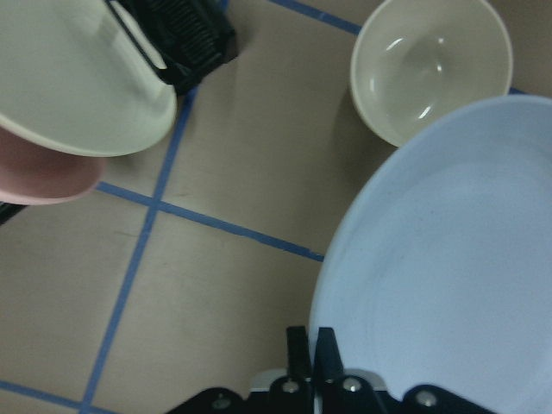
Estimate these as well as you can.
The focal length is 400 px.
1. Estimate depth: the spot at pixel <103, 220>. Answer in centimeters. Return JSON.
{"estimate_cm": 42.2}
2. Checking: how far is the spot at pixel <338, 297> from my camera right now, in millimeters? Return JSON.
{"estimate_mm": 192}
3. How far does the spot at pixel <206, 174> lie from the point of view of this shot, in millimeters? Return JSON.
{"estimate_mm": 425}
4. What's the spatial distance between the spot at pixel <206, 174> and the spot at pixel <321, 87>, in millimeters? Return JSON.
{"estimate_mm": 153}
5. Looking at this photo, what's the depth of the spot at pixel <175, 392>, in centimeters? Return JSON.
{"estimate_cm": 45.0}
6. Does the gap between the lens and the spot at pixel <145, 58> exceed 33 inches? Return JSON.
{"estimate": false}
